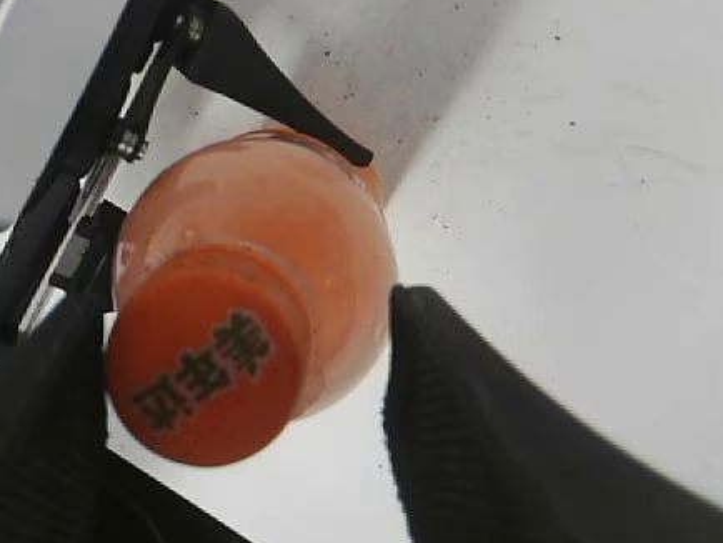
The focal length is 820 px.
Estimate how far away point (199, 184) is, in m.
0.156
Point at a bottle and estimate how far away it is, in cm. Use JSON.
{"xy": [255, 272], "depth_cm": 11.7}
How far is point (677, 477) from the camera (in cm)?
33.6
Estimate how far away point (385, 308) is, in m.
0.156
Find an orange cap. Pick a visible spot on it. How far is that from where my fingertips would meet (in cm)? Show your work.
Where the fingertips would meet: at (249, 353), depth: about 12.1 cm
Orange cap: at (210, 337), depth: about 11.3 cm
Ahead = object depth - fingertip depth = 11.3 - 12.1 = -0.8 cm
Right of the fingertips: about -0.5 cm
Down from the fingertips: about -0.4 cm
Distance = sqrt(ahead^2 + right^2 + down^2) = sqrt((-0.8)^2 + (-0.5)^2 + (-0.4)^2) = 1.0 cm
